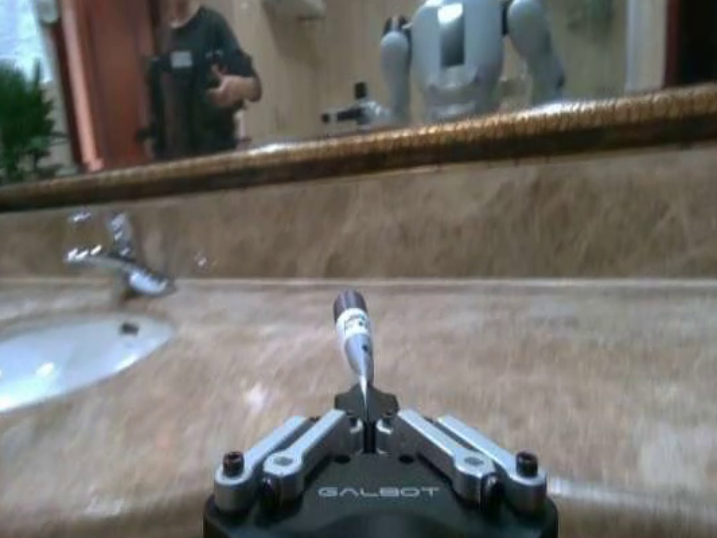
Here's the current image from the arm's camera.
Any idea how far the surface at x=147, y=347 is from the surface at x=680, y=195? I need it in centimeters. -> Just about 70.0 centimeters.
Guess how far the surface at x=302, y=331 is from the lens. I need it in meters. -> It's about 0.552 meters away.
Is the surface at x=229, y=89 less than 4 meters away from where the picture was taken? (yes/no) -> yes
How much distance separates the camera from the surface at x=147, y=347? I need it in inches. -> 22.2 inches.
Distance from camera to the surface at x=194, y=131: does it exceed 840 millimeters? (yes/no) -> yes
